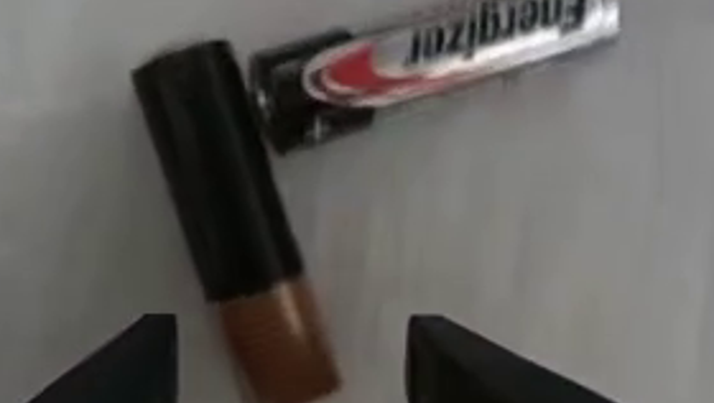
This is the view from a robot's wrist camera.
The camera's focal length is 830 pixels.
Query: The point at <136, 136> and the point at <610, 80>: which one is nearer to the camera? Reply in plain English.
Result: The point at <136, 136>, by the look of it.
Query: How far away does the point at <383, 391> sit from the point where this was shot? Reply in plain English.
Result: Approximately 0.126m.
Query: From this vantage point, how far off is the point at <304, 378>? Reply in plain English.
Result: Close to 0.112m.
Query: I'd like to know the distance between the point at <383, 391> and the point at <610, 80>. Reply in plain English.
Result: ~0.059m
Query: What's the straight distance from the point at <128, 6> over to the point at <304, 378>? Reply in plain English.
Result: 0.058m or so.
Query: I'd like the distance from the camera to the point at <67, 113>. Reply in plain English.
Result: About 0.113m.
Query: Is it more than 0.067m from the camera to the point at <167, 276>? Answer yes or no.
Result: yes
